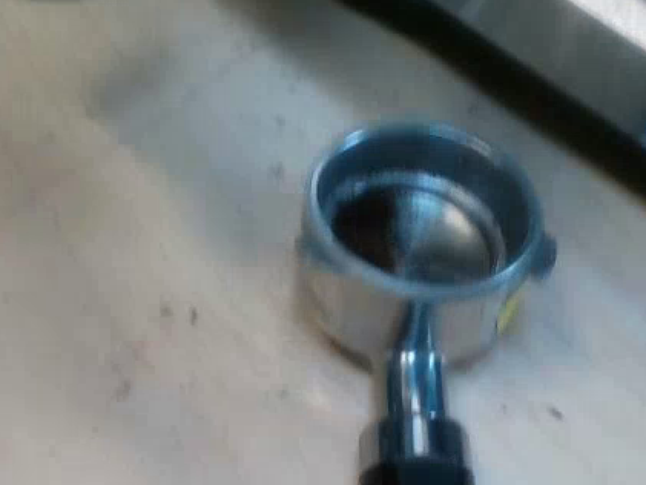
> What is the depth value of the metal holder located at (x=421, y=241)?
24.7 cm
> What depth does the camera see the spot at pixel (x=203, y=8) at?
31.7 cm
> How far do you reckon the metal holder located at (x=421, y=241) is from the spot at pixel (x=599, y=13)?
8.3 cm
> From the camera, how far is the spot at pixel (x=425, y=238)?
24.7 cm
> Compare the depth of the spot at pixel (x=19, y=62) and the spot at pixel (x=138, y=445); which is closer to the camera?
the spot at pixel (x=138, y=445)
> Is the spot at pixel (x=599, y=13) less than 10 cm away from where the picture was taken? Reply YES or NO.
NO
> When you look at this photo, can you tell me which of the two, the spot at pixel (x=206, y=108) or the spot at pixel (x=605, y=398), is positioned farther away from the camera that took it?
the spot at pixel (x=206, y=108)
